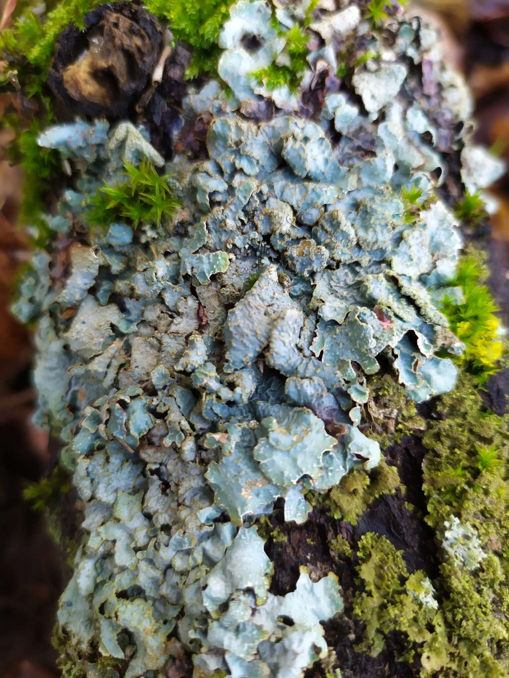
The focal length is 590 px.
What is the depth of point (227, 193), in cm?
8.1
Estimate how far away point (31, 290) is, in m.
0.105
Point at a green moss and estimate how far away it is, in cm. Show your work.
Position in the image: (476, 318)
Opposite edges: (469, 251), (484, 382)
Span in the image = sqrt((484 - 469)^2 + (382 - 251)^2) = 132 px
Actual span: about 1.9 cm
Depth = focal length * actual span / span in the image = 590 * 1.9 / 132 = 8.5 cm
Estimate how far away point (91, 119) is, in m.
0.090
